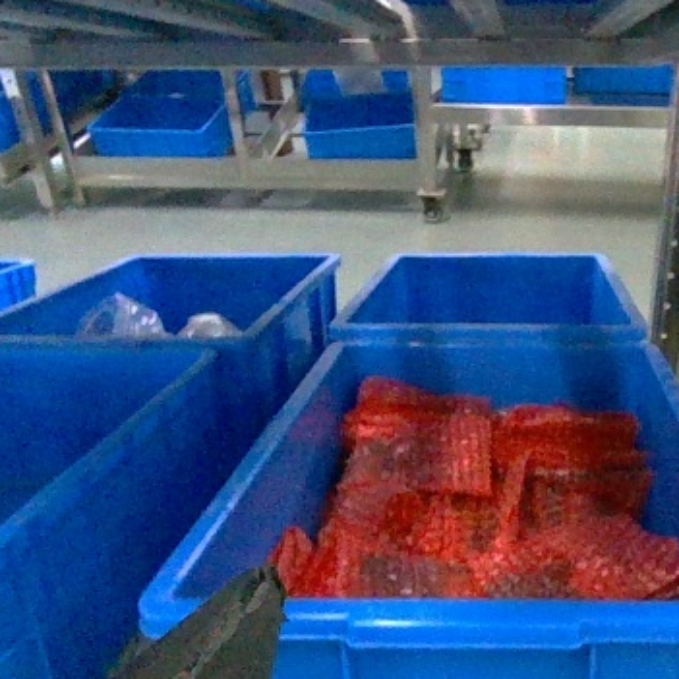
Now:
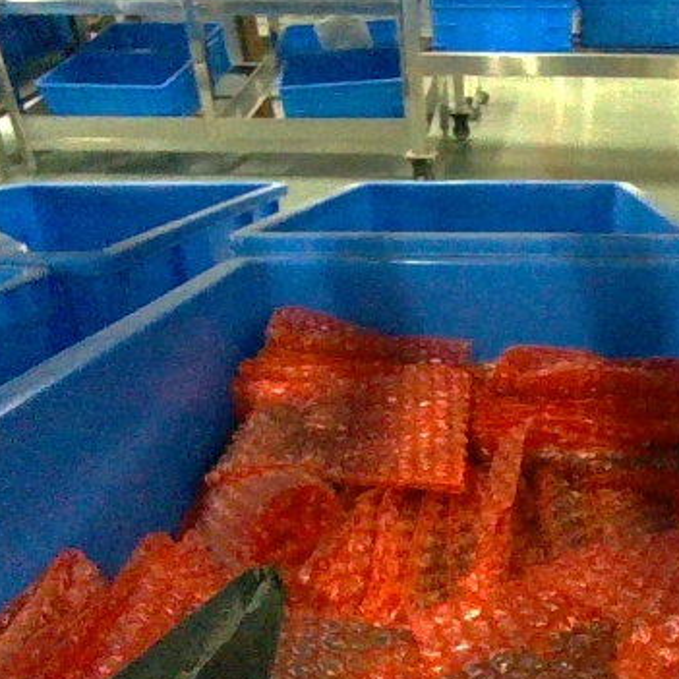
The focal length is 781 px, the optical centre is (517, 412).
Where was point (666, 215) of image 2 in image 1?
[623, 303]
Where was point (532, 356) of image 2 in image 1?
[529, 412]
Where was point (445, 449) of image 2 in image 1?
[478, 470]
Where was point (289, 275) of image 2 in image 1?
[371, 354]
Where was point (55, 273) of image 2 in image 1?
[218, 351]
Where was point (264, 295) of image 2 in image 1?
[354, 367]
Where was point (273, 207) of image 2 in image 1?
[332, 279]
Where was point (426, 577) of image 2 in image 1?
[472, 541]
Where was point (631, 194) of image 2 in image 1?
[604, 271]
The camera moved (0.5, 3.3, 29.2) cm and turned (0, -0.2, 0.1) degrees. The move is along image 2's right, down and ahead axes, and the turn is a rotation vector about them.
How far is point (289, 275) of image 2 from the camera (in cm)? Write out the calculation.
In image 1: (371, 354)
Lens distortion: small
With the camera's turn undone = (371, 354) rotated by (0, 0.2, -0.1) degrees = (374, 354)
Parallax in x = 374 − 289 = 85 px
Pixels from centre = 374 − 517 = -143 px
Depth = (focal length × move right − pixels from centre × move ahead) ÷ parallax = (781 × 0.5 − (-143) × 29.2) ÷ 85 = (390.5 − (-4175.6)) ÷ 85 = 4566.1 ÷ 85 = 53.7 cm
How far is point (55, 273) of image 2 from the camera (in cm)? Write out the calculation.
In image 1: (218, 351)
Lens distortion: small
With the camera's turn undone = (218, 351) rotated by (0, 0.2, -0.1) degrees = (221, 352)
Parallax in x = 221 − 55 = 166 px
Pixels from centre = 221 − 517 = -296 px
Depth = (focal length × move right − pixels from centre × move ahead) ÷ parallax = (781 × 0.5 − (-296) × 29.2) ÷ 166 = (390.5 − (-8643.2)) ÷ 166 = 9033.7 ÷ 166 = 54.4 cm
